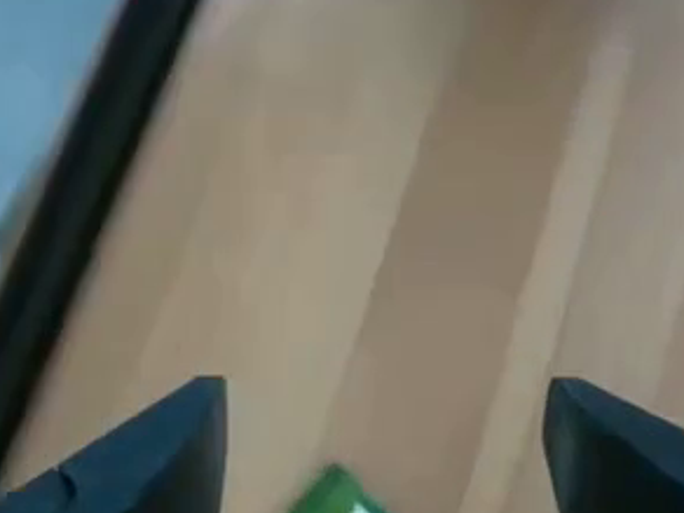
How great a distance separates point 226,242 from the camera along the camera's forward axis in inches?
10.45

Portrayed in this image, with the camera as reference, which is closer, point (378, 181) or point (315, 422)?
point (315, 422)

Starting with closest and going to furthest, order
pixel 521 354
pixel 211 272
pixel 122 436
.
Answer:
1. pixel 122 436
2. pixel 521 354
3. pixel 211 272

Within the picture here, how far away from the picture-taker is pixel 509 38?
0.908 ft

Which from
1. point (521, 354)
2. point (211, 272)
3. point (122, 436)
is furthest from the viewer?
point (211, 272)

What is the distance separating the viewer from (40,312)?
0.838 feet

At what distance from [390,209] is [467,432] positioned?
78 millimetres

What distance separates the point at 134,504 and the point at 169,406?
25 millimetres

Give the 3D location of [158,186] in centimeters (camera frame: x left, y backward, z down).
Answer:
(6.8, -27.6, -2.6)

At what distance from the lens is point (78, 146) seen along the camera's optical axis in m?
0.268

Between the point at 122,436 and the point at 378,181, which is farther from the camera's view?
the point at 378,181

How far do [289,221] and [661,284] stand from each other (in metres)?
0.122

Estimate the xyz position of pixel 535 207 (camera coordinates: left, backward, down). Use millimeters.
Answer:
(-63, -256, -16)

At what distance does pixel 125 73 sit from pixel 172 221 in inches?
2.29

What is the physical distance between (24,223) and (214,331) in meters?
0.078

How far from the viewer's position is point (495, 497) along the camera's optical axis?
0.228 m

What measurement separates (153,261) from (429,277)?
9.7 cm

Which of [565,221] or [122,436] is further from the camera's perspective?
[565,221]

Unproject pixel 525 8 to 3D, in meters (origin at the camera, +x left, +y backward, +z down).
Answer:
(-0.066, -0.280, -0.089)

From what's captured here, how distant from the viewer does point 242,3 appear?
29.6 centimetres

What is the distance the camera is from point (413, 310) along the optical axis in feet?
0.819

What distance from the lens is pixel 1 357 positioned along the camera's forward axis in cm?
25.1

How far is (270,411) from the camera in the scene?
244 mm
